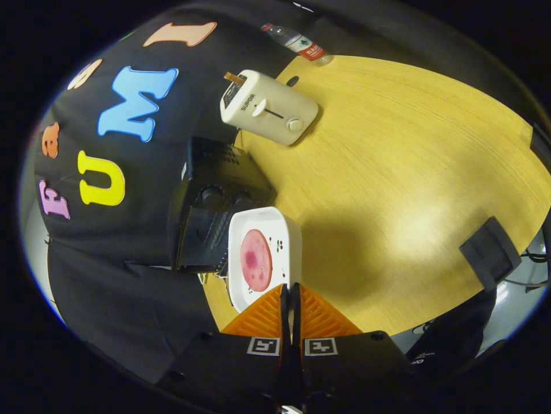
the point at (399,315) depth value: 142 millimetres.
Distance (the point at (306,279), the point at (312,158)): 248 millimetres.
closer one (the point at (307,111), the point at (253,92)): The point at (253,92).
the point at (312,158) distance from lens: 334 millimetres.
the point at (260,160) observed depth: 493 millimetres.
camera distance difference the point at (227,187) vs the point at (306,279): 47 millimetres.
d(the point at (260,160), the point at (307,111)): 228 millimetres.
